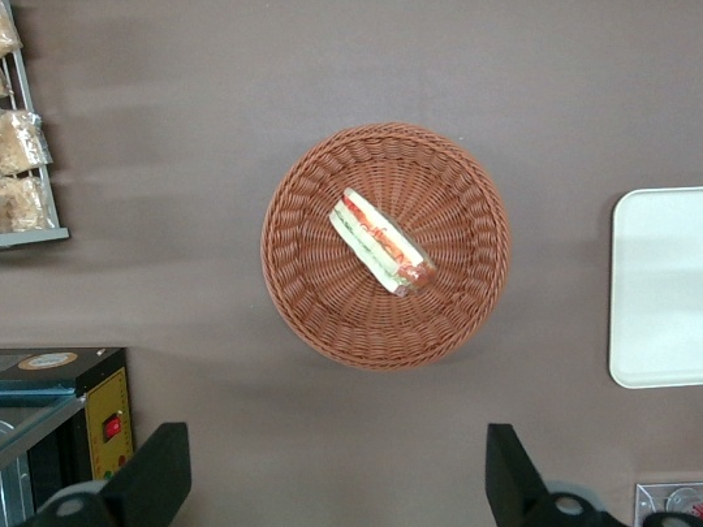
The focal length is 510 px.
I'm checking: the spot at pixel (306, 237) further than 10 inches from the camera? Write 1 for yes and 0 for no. 1
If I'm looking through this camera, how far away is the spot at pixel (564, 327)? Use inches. 25.2 inches
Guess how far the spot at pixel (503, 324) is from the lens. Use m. 0.643 metres
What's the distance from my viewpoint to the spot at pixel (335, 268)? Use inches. 24.6 inches
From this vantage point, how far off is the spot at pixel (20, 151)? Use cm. 58.4 centimetres
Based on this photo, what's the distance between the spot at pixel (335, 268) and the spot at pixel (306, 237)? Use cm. 5.2 centimetres
